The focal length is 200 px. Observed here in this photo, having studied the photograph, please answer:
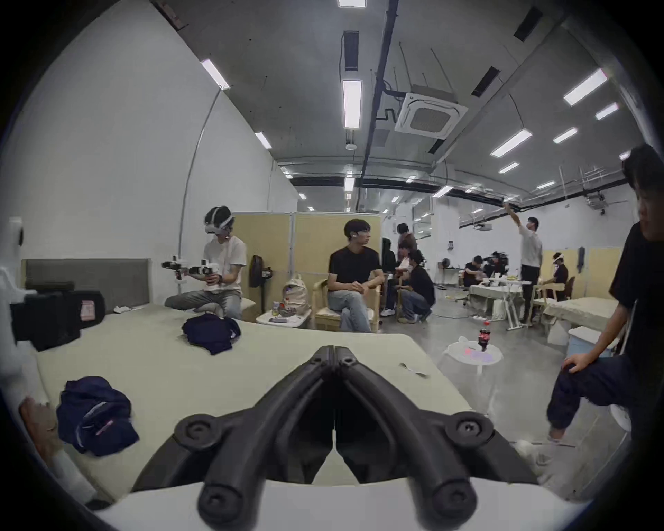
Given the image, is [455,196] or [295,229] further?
[455,196]

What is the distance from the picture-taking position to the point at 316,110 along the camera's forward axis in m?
4.594

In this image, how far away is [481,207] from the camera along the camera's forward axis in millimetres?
7044

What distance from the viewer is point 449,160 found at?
6193mm

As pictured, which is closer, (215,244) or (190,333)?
(190,333)

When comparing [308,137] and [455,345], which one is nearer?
[455,345]

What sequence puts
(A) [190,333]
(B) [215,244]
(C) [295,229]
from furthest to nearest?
(C) [295,229]
(B) [215,244]
(A) [190,333]

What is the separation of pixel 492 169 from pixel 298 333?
30.688 ft

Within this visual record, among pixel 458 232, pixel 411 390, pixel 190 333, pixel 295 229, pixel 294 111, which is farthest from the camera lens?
pixel 458 232

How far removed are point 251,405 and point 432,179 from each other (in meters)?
8.486

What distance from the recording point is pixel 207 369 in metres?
0.564

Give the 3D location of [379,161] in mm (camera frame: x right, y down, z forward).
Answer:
(1905, -4191, 7095)

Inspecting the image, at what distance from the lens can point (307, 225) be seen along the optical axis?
7.085 feet

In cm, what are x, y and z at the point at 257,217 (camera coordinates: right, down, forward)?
(-88.0, -56.8, 216.8)

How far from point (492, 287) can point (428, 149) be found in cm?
590.7

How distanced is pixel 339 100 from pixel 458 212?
628.0cm

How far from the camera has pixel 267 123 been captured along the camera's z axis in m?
5.136

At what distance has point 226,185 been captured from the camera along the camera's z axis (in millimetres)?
2360

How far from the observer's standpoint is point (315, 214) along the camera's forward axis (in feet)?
7.064

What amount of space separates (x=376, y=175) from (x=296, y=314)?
6.713 metres

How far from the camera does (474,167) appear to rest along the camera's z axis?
239.19 inches

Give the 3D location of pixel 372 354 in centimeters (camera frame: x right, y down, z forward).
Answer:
(18.5, 40.5, 82.7)

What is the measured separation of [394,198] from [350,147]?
418.7cm
